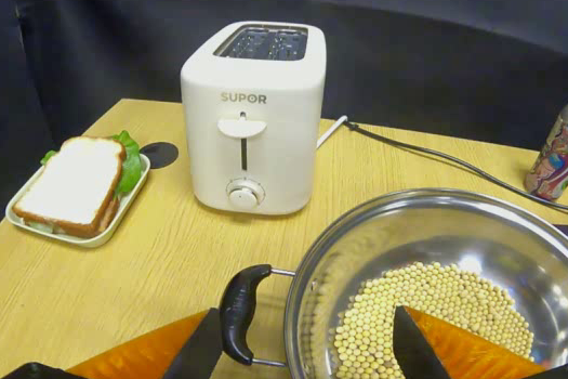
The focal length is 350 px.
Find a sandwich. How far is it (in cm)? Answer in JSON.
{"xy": [91, 172], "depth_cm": 28.7}
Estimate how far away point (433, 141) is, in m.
0.48
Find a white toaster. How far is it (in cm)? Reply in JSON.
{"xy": [255, 69], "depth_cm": 25.5}
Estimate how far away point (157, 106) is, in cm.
48.5
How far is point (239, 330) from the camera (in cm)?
16.8
